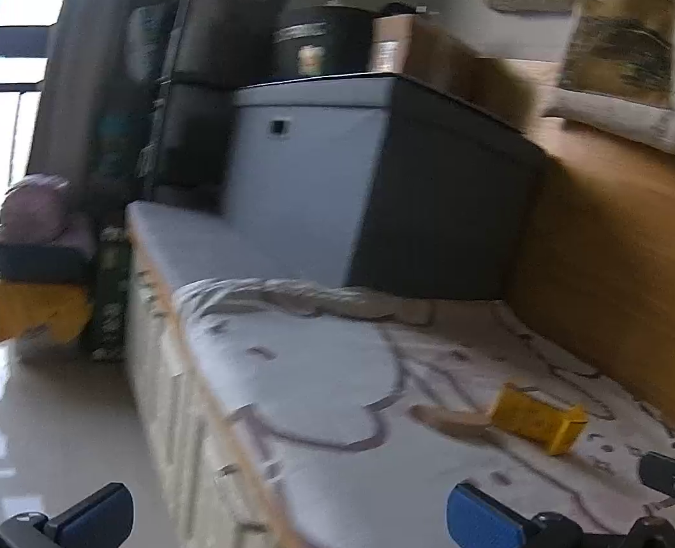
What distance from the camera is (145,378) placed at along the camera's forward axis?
103.3cm

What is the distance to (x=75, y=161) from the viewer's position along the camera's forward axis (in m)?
1.541

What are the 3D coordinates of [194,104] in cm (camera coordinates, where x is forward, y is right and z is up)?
(123.6, -38.0, 49.0)

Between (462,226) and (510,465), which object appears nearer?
(510,465)

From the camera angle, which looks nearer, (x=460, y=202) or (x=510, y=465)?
(x=510, y=465)

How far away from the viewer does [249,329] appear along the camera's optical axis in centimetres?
54.0

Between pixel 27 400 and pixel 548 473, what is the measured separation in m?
1.312

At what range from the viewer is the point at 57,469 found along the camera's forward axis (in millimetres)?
900

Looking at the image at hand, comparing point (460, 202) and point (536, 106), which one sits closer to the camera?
point (460, 202)

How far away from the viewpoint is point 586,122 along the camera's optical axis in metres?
0.712

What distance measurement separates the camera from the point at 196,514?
0.632 metres

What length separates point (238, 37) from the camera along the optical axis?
1223 millimetres

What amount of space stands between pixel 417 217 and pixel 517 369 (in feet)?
0.900

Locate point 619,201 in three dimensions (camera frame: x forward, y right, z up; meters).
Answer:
(0.710, 0.478, 0.148)

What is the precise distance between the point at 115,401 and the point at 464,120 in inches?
45.35

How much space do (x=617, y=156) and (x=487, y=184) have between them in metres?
0.248

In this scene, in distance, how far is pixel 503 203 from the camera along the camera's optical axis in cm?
82.2

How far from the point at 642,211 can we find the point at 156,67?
154.0cm

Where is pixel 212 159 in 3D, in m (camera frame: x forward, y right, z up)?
(1.301, -0.344, 0.337)

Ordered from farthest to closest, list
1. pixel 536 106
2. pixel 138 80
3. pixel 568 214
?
pixel 138 80
pixel 536 106
pixel 568 214

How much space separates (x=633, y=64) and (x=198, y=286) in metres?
0.705

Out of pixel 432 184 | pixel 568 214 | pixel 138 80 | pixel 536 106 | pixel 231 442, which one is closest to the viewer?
pixel 231 442

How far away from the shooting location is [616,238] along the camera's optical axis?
0.712 m
